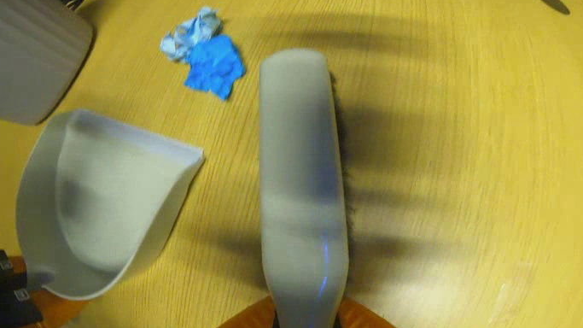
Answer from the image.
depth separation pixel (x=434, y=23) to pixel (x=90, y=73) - 7.0cm
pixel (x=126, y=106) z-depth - 20.8cm
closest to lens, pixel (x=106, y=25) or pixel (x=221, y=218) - pixel (x=221, y=218)
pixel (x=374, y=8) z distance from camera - 18.0cm
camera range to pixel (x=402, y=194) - 14.8cm
